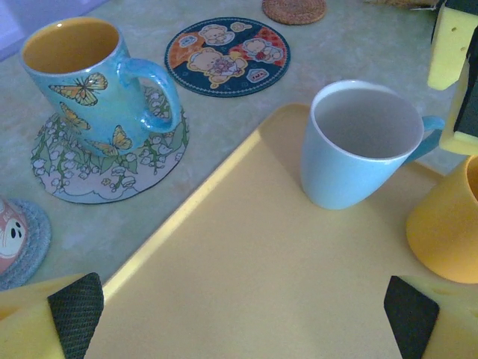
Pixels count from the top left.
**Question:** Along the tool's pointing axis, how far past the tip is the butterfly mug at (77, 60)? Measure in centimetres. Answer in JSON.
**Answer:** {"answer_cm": 24.2}

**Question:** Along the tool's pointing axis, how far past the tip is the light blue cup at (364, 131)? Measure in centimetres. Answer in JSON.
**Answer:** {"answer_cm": 18.5}

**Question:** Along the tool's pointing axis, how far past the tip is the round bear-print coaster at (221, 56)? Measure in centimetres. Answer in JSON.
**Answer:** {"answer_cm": 38.6}

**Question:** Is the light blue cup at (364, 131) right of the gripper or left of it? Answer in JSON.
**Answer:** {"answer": "right"}

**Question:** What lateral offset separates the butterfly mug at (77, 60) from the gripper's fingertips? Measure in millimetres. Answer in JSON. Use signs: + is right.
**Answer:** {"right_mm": -169}

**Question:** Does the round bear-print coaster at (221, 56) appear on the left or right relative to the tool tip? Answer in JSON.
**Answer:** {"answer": "left"}

